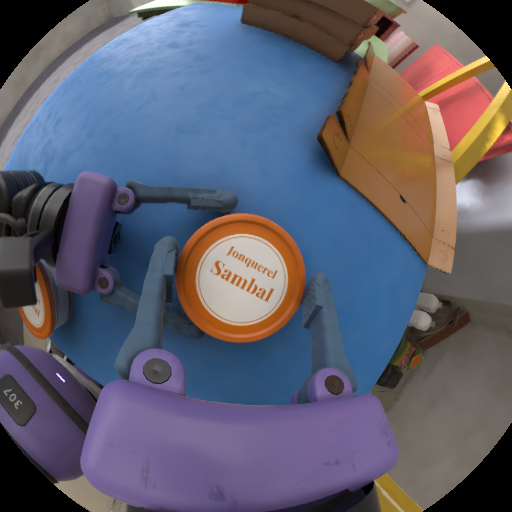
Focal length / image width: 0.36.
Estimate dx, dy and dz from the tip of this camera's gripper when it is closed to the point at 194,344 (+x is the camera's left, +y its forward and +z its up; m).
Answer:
(0.056, 0.036, -0.081)

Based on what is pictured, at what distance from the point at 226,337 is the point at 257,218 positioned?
0.301ft

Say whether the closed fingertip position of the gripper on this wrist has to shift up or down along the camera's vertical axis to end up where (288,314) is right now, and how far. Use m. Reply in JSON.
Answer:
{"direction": "down", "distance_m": 0.034}

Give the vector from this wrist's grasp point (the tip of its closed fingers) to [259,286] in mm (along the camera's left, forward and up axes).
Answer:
(-11, -1, -11)

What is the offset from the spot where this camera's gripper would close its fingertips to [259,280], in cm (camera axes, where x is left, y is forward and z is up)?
(-1.1, -0.1, -0.6)

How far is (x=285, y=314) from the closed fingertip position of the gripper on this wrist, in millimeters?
46

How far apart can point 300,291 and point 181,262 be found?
91mm

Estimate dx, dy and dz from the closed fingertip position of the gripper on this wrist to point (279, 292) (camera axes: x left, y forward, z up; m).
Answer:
(-0.026, 0.002, -0.016)

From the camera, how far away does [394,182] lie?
0.713 feet

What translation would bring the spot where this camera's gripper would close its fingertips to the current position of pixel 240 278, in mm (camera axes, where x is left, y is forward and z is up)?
(3, -4, -5)

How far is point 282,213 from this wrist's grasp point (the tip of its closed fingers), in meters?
0.084

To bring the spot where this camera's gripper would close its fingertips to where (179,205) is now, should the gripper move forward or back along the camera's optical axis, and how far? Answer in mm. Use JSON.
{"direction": "forward", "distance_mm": 33}

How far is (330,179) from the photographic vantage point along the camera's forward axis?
19.8 cm

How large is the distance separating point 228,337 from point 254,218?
0.091 metres

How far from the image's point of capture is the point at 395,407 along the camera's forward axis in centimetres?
113.3

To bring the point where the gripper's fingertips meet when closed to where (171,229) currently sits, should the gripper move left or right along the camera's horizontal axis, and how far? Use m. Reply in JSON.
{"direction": "left", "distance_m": 0.075}

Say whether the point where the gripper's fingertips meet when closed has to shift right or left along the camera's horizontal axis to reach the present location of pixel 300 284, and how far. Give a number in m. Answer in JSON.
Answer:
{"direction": "right", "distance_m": 0.043}

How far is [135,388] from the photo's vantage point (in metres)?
0.029

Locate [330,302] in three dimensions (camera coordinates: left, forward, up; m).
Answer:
(-0.050, 0.113, -0.031)

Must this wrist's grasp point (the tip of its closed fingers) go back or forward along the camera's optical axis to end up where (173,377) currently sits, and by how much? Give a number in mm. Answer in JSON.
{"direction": "back", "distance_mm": 91}
